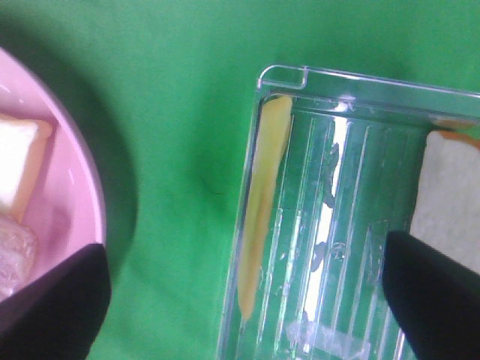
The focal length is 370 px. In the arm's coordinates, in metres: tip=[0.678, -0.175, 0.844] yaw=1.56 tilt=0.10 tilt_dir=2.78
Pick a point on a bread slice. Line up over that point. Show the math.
Bread slice: at (24, 138)
Where the gripper would land: (230, 174)
Error right in the image ≈ -0.102 m
Error up in the image ≈ 0.025 m
Image right, in the arm's axes = (cos(yaw), sin(yaw)) = (cos(1.56), sin(1.56)) = (0.011, 1.000)
Image up, in the arm's axes = (-sin(yaw), cos(yaw)) = (-1.000, 0.011)
Move = error right · image right + error up · image up = -0.102 · (0.011, 1.000) + 0.025 · (-1.000, 0.011) = (-0.026, -0.102) m
Target = tip + move = (0.678, -0.175) + (-0.026, -0.102) = (0.652, -0.277) m
Length of the move = √((-0.026)² + (-0.102)²) = 0.105 m
Lined up already (within 0.02 m)? 0.105 ≥ 0.02, so no
